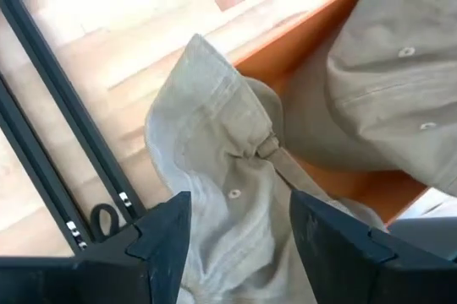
<question>What's the remaining forward stroke to the orange bin at (x=386, y=190)? Give it in centimetres. A rough figure will do. Spell it out.</question>
<answer>sixteen centimetres</answer>
<question>Should the TCP slide left or right to align with the orange bin at (x=386, y=190)?</question>
<answer>right</answer>
<question>How far does the hat at (x=393, y=89) sit to either side of the jaws? Give it in centimetres. A rough figure will do. Spell it out.</question>
<answer>right: thirteen centimetres</answer>
<question>How far does the hand need to go straight ahead to be even with the hat at (x=393, y=89)? Give it in centimetres. A rough figure will do. Spell it out.</question>
<answer>eleven centimetres</answer>
